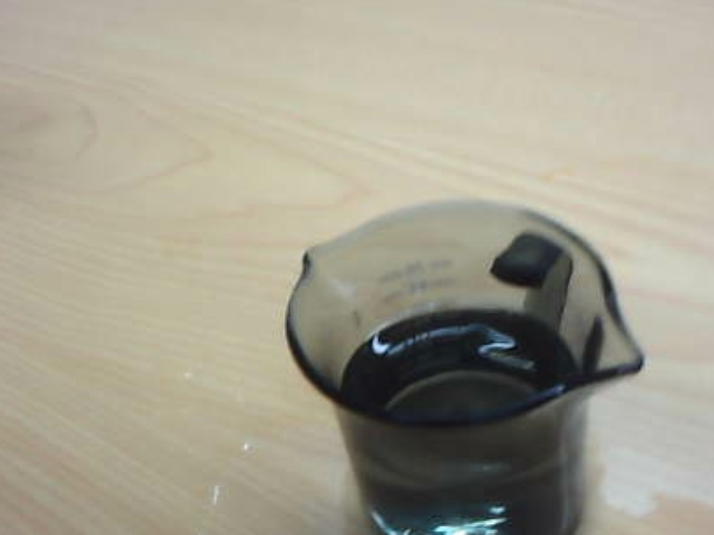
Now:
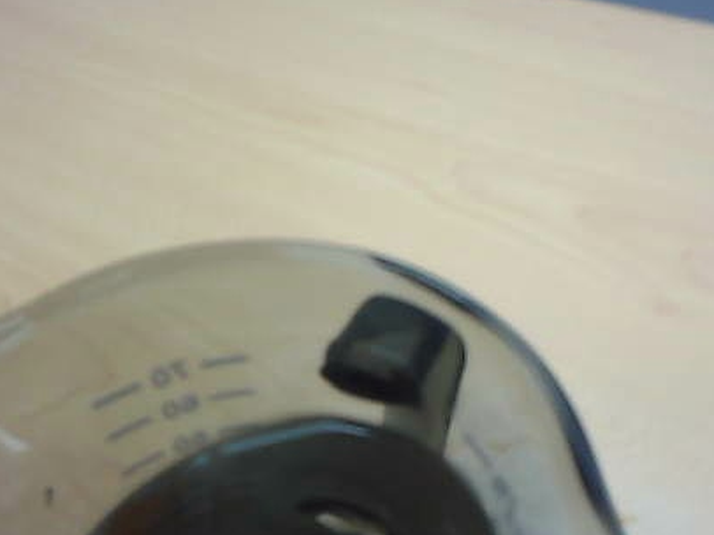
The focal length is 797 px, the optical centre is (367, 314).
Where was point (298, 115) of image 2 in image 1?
out of view
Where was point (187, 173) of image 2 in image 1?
[250, 5]
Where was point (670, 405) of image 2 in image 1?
out of view
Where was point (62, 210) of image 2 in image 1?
[131, 42]
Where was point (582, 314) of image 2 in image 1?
[669, 56]
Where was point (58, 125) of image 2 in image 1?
out of view
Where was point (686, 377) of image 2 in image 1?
out of view
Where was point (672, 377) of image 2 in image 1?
out of view
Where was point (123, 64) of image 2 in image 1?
out of view
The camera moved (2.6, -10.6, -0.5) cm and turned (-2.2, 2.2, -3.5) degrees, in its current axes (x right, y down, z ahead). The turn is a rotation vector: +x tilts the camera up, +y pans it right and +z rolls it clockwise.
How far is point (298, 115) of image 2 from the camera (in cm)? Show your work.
In image 1: out of view, so can't triangulate
Estimated depth ≈ 43.5 cm
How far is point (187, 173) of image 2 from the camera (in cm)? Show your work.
In image 1: (250, 5)
Lens distortion: small
Without the rotation = (250, 5) rotated by (2.2, -2.2, 3.5) degrees = (237, -40)
Parallax in y = -40 - 173 = -213 px
Pixels from centre = -40 - 314 = -354 px
Depth = (focal length · move down - pixels from centre · move ahead) / parallax = (797 · (-10.6) - (-354) · (-0.5)) / (-213) = (-8448.2 - 177) / (-213) = -8625.2 / (-213) = 40.5 cm
